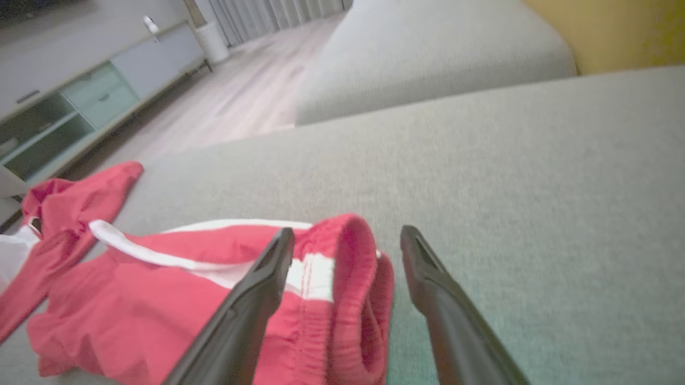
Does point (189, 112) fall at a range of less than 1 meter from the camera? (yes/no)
No.

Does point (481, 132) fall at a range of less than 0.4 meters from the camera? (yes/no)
Yes.

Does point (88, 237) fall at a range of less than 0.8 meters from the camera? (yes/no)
Yes.

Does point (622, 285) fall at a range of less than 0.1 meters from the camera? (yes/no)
No.

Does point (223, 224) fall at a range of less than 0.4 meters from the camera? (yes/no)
Yes.

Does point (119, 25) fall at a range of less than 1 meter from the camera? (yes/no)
No.

